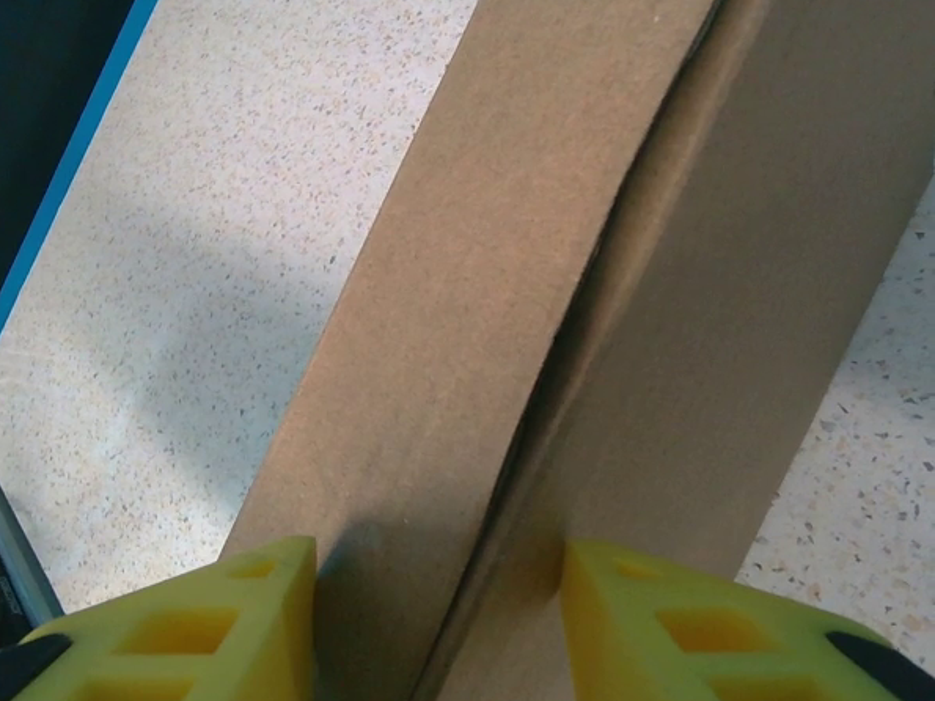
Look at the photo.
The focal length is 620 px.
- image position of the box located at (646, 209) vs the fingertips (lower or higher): higher
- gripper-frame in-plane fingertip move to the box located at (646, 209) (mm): 26 to the right, then 52 up
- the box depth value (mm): 79
